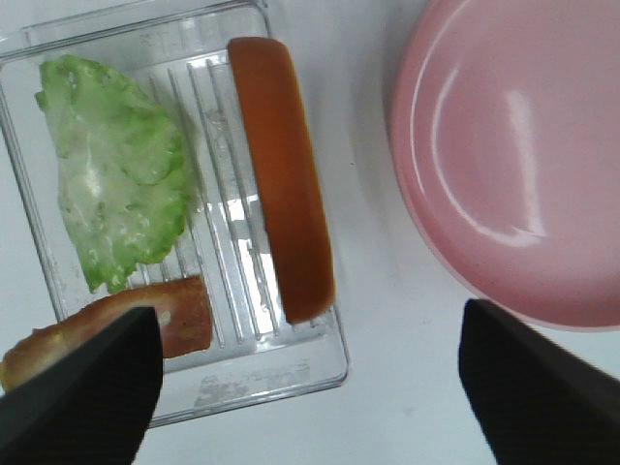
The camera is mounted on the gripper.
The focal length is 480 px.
Does the ray from the fingers go within 2 in of the pink plate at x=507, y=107? Answer yes or no. No
how far do the fingers have to go forward to get to the pink plate
Give it in inches. 6.6
